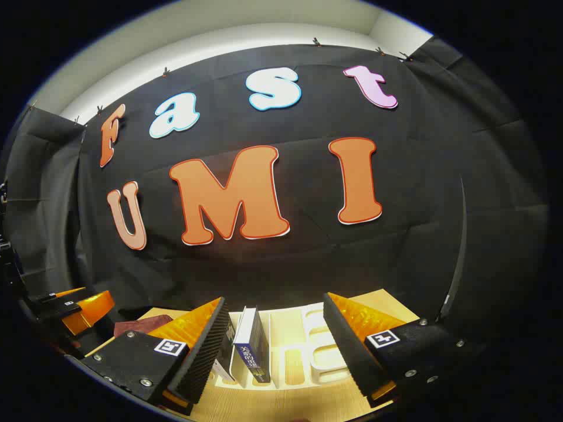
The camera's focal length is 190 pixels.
camera-nearest of the surface at [171, 283] and the surface at [354, 167]: the surface at [354, 167]
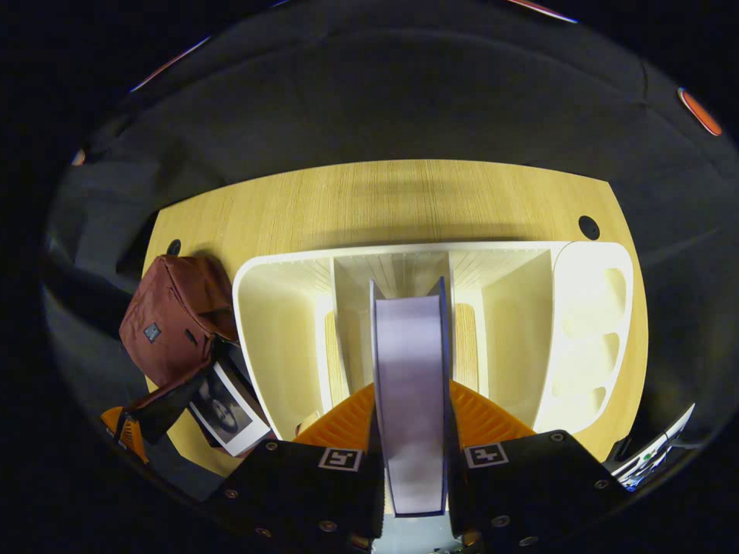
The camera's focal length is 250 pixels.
camera-nearest of the surface at [589, 329] and the surface at [397, 449]: the surface at [397, 449]
